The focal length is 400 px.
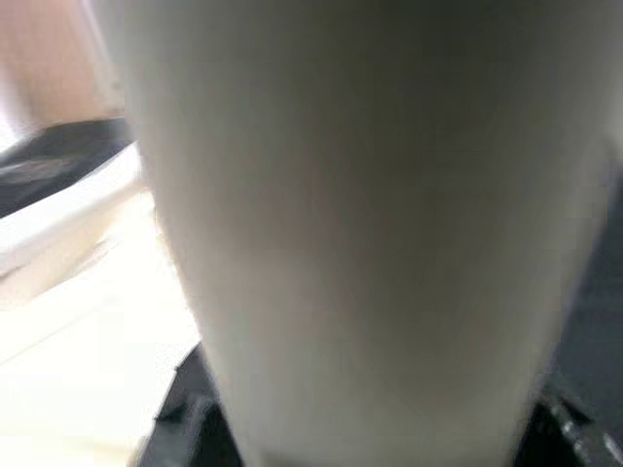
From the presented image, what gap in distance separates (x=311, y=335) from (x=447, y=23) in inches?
1.59

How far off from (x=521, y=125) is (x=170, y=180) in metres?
0.043

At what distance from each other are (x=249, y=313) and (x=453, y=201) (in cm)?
3.1

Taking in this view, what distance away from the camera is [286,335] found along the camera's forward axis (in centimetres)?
5.5

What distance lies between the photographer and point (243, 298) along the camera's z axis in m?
0.055

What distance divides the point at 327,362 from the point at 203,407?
0.074ft

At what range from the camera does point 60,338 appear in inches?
10.54

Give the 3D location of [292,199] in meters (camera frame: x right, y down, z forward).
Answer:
(-0.002, -0.003, 0.046)

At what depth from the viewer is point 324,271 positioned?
0.050 meters

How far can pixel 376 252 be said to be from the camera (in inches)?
1.86

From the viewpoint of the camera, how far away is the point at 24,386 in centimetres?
23.8

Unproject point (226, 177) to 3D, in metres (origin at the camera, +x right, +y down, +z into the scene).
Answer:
(-0.010, -0.006, 0.047)

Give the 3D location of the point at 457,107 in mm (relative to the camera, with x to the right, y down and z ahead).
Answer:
(15, -12, 40)

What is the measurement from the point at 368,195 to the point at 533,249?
0.024 metres

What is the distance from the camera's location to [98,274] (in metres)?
0.321

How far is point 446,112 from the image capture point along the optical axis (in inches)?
1.60

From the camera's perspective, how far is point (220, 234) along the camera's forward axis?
5.2 centimetres
